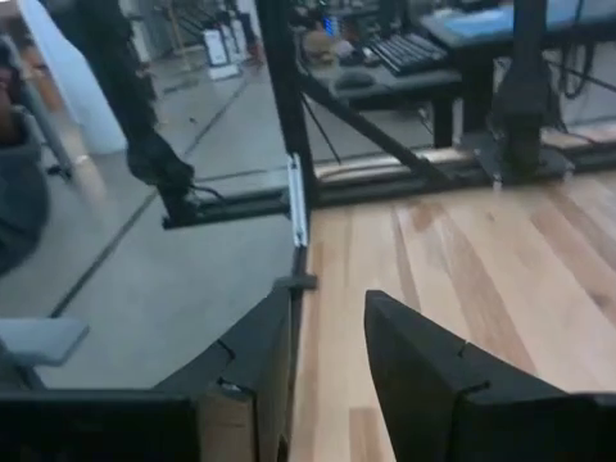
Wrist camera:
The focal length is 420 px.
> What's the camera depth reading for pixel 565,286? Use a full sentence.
Pixel 565,286 sits 48.4cm from the camera.
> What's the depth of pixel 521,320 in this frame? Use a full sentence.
Measured from the camera, pixel 521,320 is 45.4cm away.
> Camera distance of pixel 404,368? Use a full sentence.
Judging by eye, pixel 404,368 is 7.9cm from the camera.
